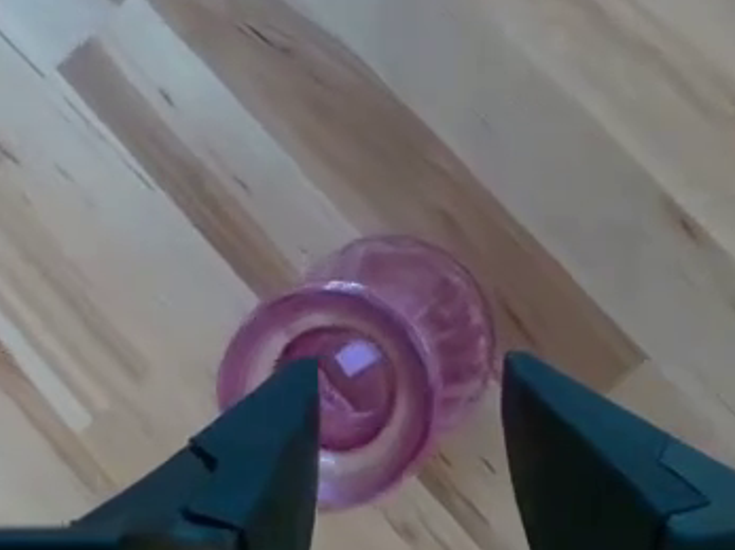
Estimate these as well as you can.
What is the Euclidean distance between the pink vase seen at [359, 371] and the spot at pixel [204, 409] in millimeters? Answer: Around 162mm.
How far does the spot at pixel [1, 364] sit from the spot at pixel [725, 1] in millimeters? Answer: Around 299mm.
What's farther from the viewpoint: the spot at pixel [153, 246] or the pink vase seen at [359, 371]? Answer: The spot at pixel [153, 246].
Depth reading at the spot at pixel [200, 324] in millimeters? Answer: Around 255mm.
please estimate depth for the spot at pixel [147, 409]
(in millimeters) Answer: Around 256mm.
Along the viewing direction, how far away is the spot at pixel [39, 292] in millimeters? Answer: Around 262mm.
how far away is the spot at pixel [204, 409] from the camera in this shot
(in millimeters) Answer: Around 254mm.
